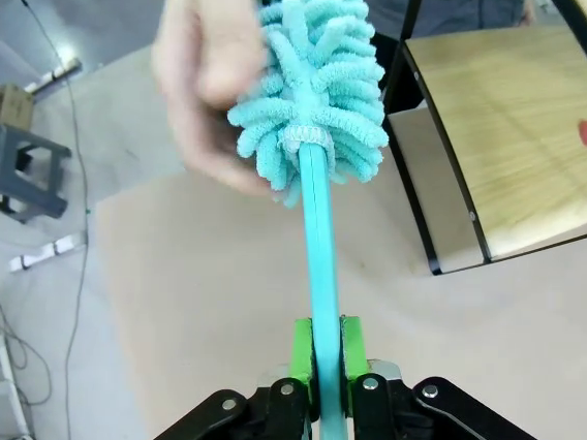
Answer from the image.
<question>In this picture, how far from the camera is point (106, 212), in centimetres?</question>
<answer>46.6</answer>
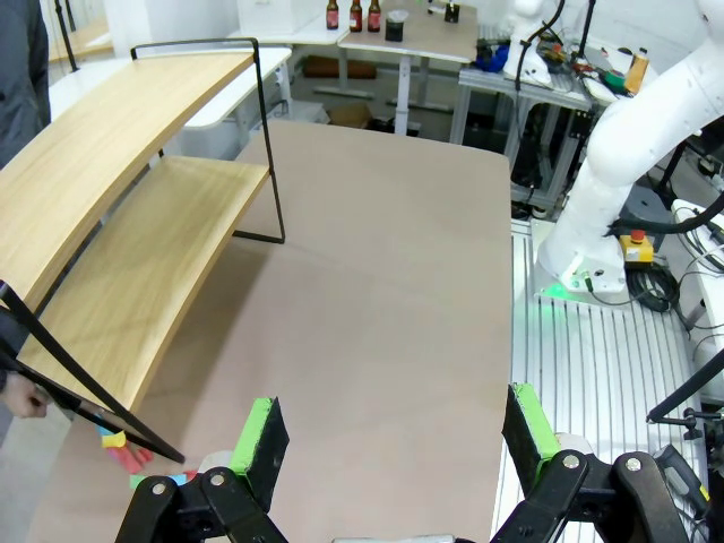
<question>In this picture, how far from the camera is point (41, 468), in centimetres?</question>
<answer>116.6</answer>
